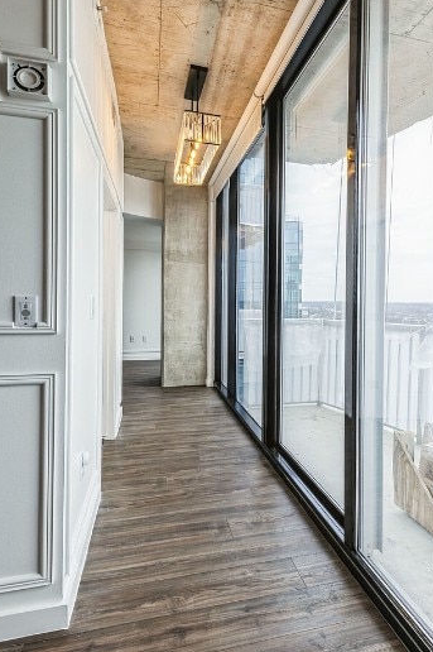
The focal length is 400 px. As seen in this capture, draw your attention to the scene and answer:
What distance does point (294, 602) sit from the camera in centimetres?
182

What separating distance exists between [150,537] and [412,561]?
1.33 m

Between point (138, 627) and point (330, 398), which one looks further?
point (330, 398)

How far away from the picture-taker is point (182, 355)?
596 centimetres

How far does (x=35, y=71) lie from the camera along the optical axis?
152 cm

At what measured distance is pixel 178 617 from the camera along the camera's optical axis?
177 centimetres

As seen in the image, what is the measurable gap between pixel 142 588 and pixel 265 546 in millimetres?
644

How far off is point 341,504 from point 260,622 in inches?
32.4

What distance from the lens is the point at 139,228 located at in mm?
7045

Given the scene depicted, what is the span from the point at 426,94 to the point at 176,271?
4.56m

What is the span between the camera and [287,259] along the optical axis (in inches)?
125

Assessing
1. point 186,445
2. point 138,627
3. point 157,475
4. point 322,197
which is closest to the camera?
point 138,627

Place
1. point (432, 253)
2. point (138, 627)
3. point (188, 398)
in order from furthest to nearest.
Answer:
point (188, 398) > point (138, 627) > point (432, 253)

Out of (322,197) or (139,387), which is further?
(139,387)

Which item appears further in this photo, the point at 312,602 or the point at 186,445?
the point at 186,445

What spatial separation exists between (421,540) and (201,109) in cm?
386

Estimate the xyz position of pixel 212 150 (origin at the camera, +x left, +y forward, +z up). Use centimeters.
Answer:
(3, 342, 155)

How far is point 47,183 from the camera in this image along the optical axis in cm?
158

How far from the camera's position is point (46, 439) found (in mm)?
1706

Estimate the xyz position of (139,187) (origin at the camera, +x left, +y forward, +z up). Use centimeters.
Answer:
(107, 563, 198)

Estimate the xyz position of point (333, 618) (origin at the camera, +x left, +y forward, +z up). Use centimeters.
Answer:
(-48, 172, -117)

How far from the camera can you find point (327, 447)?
2.58 meters

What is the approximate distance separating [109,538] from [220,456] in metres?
1.25
